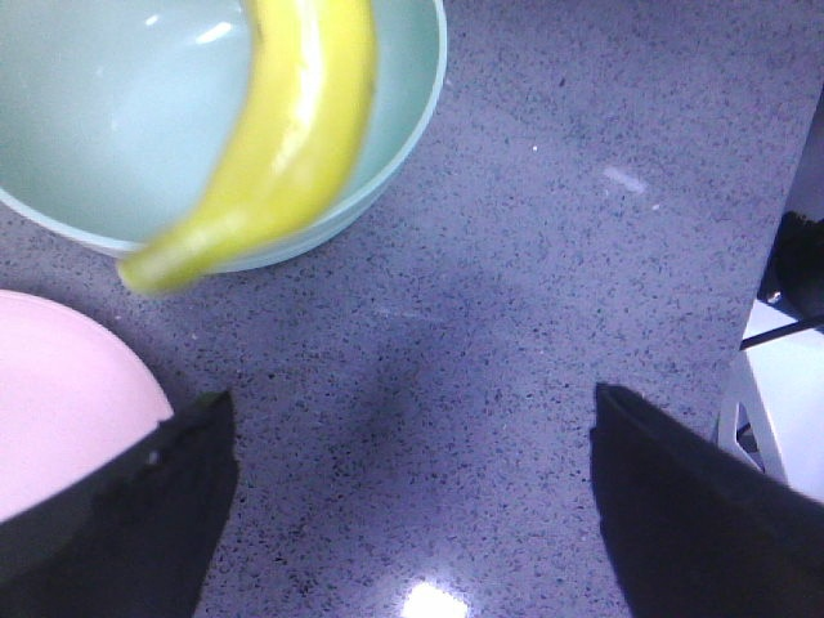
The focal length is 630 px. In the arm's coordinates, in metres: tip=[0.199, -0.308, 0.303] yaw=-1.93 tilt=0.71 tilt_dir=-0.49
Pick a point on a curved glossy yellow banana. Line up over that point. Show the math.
Curved glossy yellow banana: pixel (292, 148)
Going straight down, the gripper lands at: (352, 493)
Offset right in the image ≈ -0.027 m
Offset up in the image ≈ 0.068 m
Image right, in the arm's axes = (cos(yaw), sin(yaw)) = (cos(-1.93), sin(-1.93)) = (-0.352, -0.936)
Image up, in the arm's axes = (-sin(yaw), cos(yaw)) = (0.936, -0.352)
Move = offset right × image right + offset up × image up = -0.027 × (-0.352, -0.936) + 0.068 × (0.936, -0.352) = (0.073, 0.001) m
Target = tip + move = (0.199, -0.308) + (0.073, 0.001) = (0.272, -0.307) m
Distance to move = √(0.073² + 0.001²) = 0.073 m
Already lined up (within 0.02 m)? 0.073 ≥ 0.02, so no
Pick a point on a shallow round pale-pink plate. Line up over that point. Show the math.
Shallow round pale-pink plate: pixel (81, 398)
Going straight down, the gripper lands at: (352, 493)
Offset right in the image ≈ -0.121 m
Offset up in the image ≈ 0.037 m
Image right, in the arm's axes = (cos(yaw), sin(yaw)) = (cos(-1.93), sin(-1.93)) = (-0.352, -0.936)
Image up, in the arm's axes = (-sin(yaw), cos(yaw)) = (0.936, -0.352)
Move = offset right × image right + offset up × image up = -0.121 × (-0.352, -0.936) + 0.037 × (0.936, -0.352) = (0.077, 0.100) m
Target = tip + move = (0.199, -0.308) + (0.077, 0.100) = (0.276, -0.208) m
Distance to move = √(0.077² + 0.100²) = 0.126 m
Already lined up (within 0.02 m)? 0.126 ≥ 0.02, so no
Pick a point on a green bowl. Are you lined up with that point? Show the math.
Green bowl: pixel (121, 93)
Going straight down, the gripper lands at: (352, 493)
Offset right in the image ≈ -0.126 m
Offset up in the image ≈ 0.187 m
Image right, in the arm's axes = (cos(yaw), sin(yaw)) = (cos(-1.93), sin(-1.93)) = (-0.352, -0.936)
Image up, in the arm's axes = (-sin(yaw), cos(yaw)) = (0.936, -0.352)
Move = offset right × image right + offset up × image up = -0.126 × (-0.352, -0.936) + 0.187 × (0.936, -0.352) = (0.219, 0.052) m
Target = tip + move = (0.199, -0.308) + (0.219, 0.052) = (0.418, -0.256) m
Distance to move = √(0.219² + 0.052²) = 0.225 m
Lined up (within 0.02 m)? 0.225 ≥ 0.02, so no
